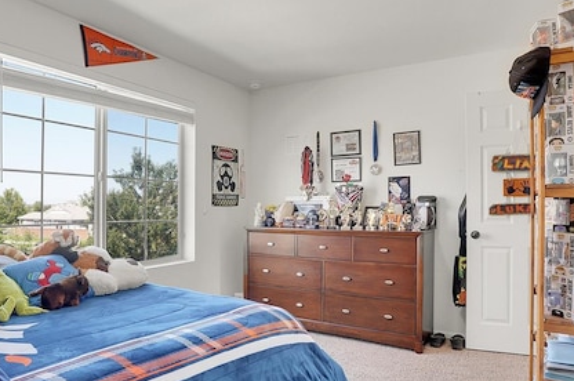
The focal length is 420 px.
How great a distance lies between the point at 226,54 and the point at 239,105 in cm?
103

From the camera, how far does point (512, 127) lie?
11.1 ft

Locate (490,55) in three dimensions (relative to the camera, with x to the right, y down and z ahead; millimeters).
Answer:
(1683, -1113, 3600)

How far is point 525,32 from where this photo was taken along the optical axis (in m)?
3.19

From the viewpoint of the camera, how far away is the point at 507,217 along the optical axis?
132 inches

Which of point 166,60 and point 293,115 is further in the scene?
point 293,115

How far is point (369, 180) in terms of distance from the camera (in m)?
4.05

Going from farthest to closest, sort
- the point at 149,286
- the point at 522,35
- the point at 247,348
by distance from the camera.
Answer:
the point at 522,35, the point at 149,286, the point at 247,348

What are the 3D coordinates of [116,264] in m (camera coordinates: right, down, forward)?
(-1.00, 0.43, 2.38)

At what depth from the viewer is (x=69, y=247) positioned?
2415 mm

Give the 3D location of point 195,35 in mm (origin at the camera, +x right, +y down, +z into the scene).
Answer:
(-697, -1163, 3150)

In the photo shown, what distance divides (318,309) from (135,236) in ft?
5.56

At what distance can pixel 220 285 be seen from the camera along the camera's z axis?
13.7 ft

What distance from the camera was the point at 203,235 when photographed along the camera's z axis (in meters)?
4.00

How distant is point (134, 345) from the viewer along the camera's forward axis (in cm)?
132

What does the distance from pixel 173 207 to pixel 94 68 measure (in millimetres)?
1398

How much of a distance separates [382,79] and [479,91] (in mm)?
856

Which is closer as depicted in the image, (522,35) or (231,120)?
(522,35)

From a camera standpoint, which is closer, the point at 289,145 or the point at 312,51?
the point at 312,51

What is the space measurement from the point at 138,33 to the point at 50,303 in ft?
6.82

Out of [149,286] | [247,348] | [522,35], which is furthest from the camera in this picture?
[522,35]

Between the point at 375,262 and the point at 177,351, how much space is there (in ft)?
7.79

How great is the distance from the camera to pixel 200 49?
135 inches
